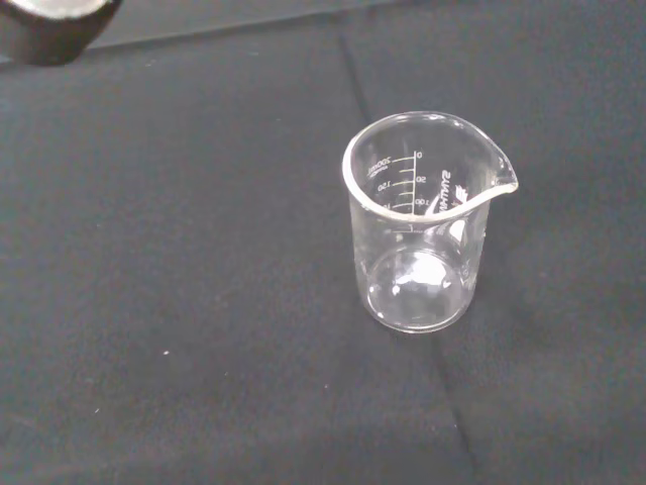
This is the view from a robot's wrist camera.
[INFO] point (67, 460) depth: 12 in
[INFO] farther object (point (569, 156) | point (505, 314)): Point (569, 156)
[INFO] point (595, 291) distance to camera: 13 in
[INFO] estimated depth of point (18, 454): 12 in
[INFO] est. distance point (595, 291) to point (18, 454): 12 in
[INFO] range point (569, 156) to point (435, 460): 9 in
